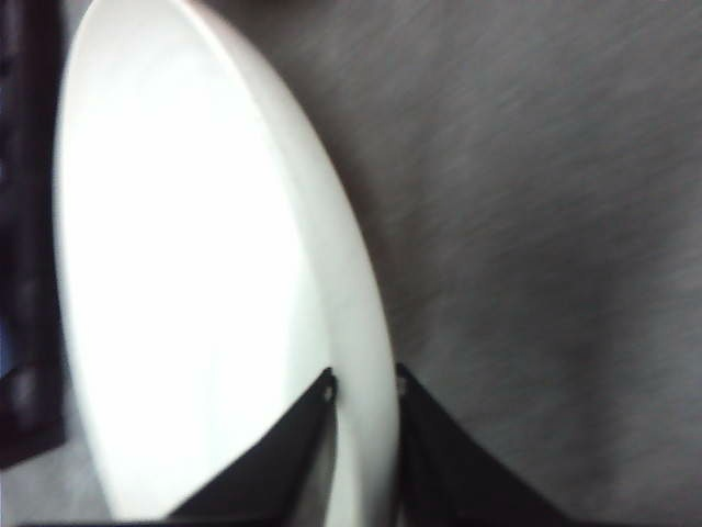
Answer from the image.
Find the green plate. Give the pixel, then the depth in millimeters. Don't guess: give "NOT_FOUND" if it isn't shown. NOT_FOUND
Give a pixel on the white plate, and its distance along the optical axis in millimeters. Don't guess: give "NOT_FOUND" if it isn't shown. <199, 273>, 205 millimeters
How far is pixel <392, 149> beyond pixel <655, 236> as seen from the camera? 35 millimeters
